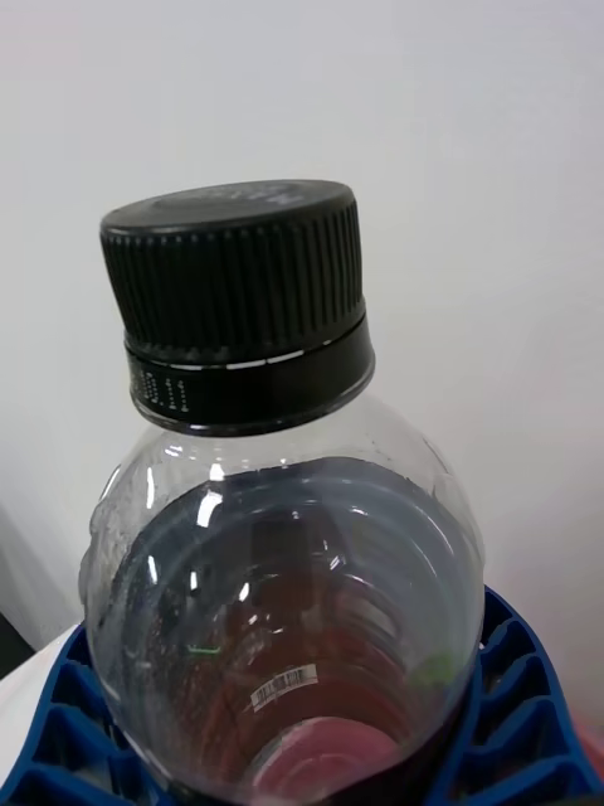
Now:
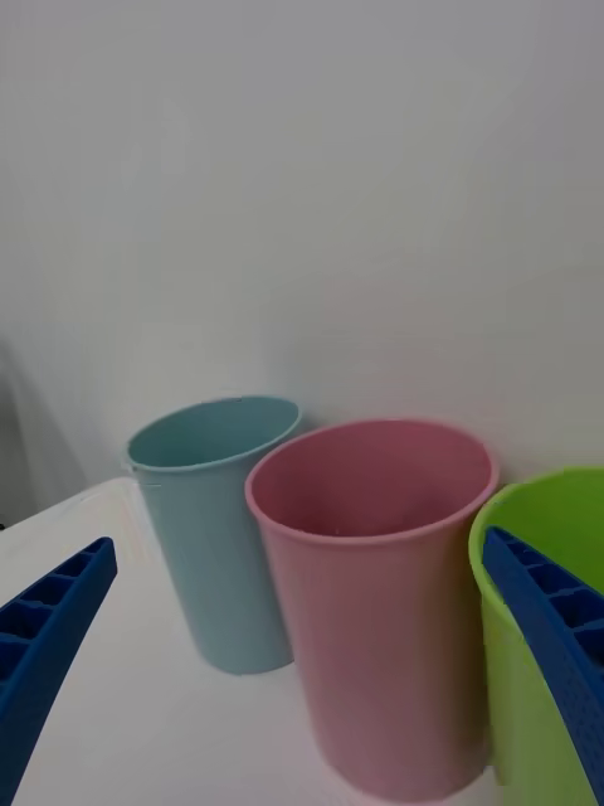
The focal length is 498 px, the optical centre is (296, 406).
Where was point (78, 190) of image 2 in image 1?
out of view
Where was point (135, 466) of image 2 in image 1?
out of view
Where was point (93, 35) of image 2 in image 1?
out of view
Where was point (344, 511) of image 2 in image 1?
out of view
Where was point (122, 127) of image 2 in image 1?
out of view
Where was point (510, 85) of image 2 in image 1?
out of view
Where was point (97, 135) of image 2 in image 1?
out of view
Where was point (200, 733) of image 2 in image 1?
out of view
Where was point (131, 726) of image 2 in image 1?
out of view
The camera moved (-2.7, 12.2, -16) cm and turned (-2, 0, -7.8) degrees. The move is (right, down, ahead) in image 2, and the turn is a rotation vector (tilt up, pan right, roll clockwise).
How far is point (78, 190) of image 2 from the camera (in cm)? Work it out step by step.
Match in image 1: out of view, so can't triangulate
Estimated depth ≈ 68.1 cm
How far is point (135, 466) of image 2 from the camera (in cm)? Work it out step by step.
Match in image 1: out of view, so can't triangulate
Estimated depth ≈ 40.1 cm
